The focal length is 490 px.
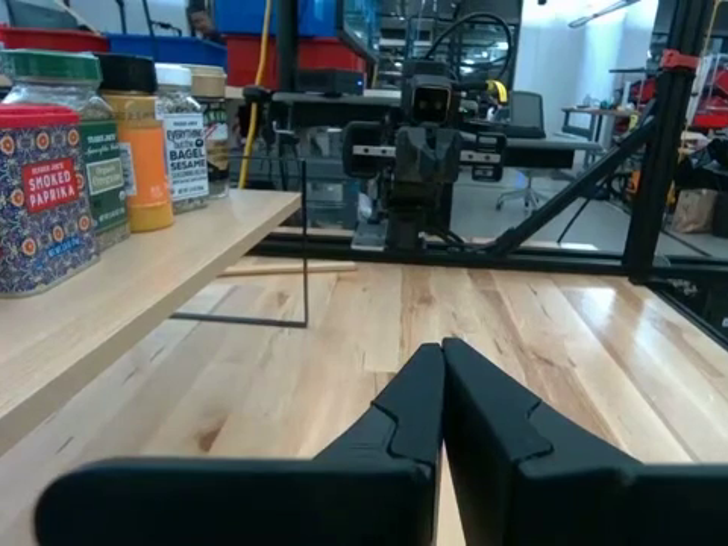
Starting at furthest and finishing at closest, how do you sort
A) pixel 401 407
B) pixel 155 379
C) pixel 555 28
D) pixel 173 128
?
pixel 555 28, pixel 155 379, pixel 173 128, pixel 401 407

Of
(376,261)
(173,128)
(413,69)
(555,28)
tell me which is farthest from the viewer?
(555,28)

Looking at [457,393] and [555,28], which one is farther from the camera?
[555,28]

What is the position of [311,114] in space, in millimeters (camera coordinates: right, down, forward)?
(-147, -455, 1430)

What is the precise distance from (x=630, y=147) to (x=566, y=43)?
170.78 inches

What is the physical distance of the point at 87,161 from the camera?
0.940 feet

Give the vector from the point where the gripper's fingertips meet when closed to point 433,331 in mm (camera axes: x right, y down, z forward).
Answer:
(55, 42, 408)

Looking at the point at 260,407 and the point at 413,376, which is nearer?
the point at 413,376

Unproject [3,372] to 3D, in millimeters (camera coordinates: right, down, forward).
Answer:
(-125, 35, 179)

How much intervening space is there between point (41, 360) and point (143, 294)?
64 mm

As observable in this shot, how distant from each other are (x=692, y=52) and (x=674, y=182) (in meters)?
0.213

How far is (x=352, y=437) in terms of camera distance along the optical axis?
0.064 m

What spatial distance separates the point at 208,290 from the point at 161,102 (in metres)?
0.275

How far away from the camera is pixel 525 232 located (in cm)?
76.7

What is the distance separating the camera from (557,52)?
14.345ft

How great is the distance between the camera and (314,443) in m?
0.355

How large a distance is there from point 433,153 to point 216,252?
30.3 centimetres

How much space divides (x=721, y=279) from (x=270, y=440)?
2.540 ft

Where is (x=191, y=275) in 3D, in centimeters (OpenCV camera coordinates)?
(-9.2, 0.1, 27.2)

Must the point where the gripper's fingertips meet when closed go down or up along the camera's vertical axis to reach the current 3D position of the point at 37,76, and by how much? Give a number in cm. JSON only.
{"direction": "up", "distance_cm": 12.5}

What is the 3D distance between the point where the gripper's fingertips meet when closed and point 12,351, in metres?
0.173

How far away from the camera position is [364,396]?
1.335ft

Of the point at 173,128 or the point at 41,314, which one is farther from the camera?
the point at 173,128

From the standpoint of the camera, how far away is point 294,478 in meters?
0.035

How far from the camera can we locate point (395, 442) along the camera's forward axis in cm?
6.2

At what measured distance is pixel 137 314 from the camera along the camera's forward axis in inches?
8.97

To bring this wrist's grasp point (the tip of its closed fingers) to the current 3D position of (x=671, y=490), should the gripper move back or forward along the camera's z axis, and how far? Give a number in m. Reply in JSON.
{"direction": "back", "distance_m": 0.075}
